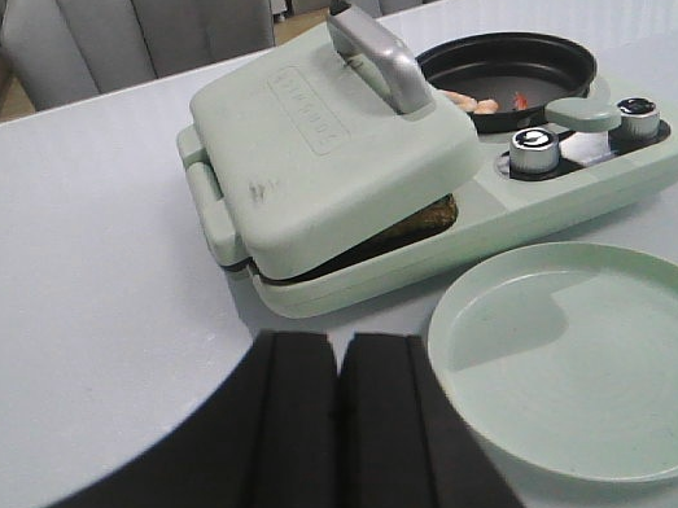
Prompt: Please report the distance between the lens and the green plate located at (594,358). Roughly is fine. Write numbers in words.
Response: Fifteen inches.

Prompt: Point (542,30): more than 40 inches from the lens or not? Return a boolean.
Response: False

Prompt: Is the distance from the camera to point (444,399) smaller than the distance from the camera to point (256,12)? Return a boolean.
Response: True

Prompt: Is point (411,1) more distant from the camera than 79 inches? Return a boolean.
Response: False

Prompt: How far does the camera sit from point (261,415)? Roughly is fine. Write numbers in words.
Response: Three inches.

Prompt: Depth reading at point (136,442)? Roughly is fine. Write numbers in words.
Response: Sixteen inches.

